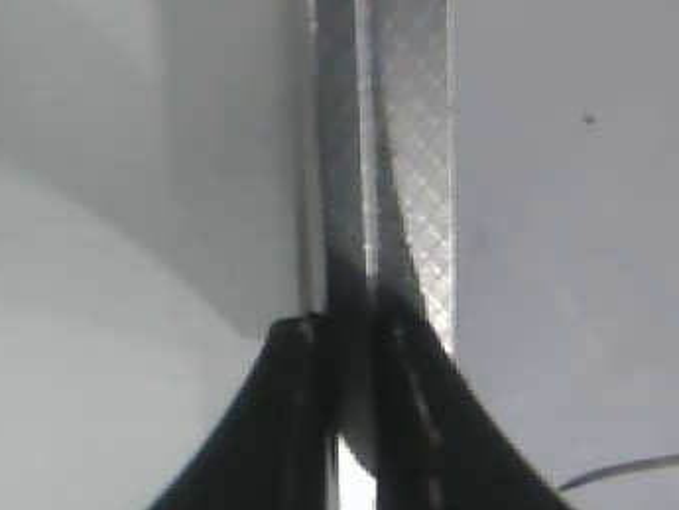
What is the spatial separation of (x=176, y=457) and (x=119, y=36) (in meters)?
0.07

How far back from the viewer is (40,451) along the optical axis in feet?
0.55

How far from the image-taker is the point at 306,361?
10.5cm

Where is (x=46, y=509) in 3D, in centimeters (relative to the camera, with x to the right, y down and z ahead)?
(-5.0, 4.3, 17.3)

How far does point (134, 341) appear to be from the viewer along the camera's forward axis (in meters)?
0.16

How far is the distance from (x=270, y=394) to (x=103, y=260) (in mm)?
65

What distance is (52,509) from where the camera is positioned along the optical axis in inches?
6.80

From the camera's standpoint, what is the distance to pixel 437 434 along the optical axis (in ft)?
0.30

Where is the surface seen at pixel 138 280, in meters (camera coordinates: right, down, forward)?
(-0.032, 0.004, 0.156)

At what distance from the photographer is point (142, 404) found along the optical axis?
0.546ft

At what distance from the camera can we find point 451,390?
0.325ft

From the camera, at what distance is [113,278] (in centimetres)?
15.5

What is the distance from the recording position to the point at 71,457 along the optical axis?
0.17 m

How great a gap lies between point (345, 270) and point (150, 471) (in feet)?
0.22

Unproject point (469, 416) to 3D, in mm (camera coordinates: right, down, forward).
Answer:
(12, 15, 94)
